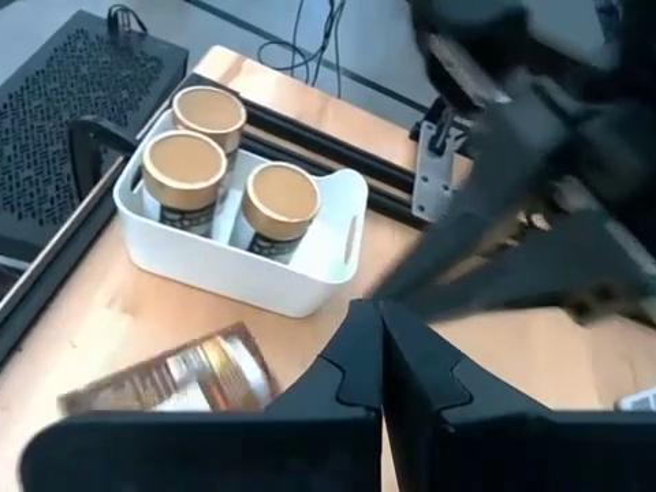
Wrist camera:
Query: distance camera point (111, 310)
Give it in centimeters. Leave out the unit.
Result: 35.6
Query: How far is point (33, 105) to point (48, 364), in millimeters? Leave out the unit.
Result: 636
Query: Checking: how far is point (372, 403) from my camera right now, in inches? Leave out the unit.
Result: 2.4
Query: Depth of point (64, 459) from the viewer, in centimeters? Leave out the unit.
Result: 3.6
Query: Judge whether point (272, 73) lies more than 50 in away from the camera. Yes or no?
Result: no
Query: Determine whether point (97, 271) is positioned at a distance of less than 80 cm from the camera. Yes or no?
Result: yes
